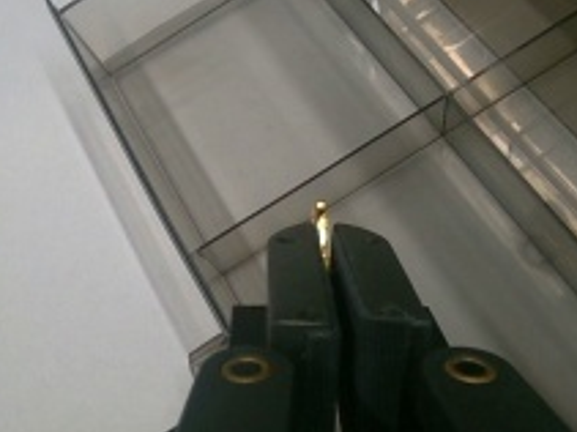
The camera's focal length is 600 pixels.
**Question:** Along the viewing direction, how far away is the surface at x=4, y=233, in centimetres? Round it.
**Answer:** ~16 centimeters

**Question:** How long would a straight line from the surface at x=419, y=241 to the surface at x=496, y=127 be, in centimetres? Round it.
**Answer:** ~4 centimeters

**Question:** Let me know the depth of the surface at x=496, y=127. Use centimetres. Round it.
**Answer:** ~15 centimeters

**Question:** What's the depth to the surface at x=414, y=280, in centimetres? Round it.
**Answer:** ~14 centimeters

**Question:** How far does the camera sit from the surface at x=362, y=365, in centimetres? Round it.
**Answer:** ~7 centimeters

